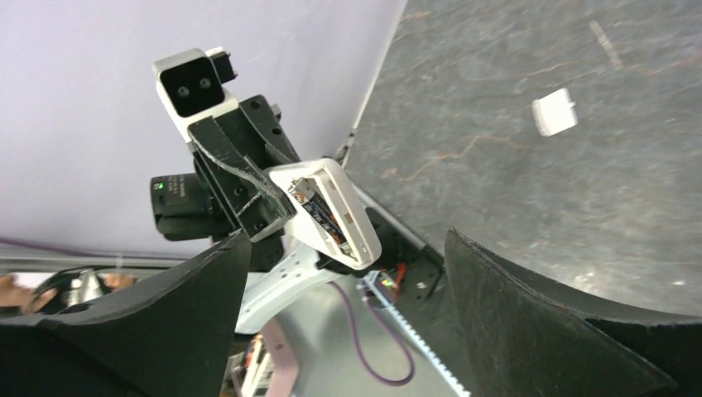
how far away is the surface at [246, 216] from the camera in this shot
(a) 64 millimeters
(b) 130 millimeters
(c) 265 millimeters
c

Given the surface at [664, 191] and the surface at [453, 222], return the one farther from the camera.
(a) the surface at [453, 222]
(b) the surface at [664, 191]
a

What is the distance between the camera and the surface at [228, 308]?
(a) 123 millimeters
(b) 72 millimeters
a

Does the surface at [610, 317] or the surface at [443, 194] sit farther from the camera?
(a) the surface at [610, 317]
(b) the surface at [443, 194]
b

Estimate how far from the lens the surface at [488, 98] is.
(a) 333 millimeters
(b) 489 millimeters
b

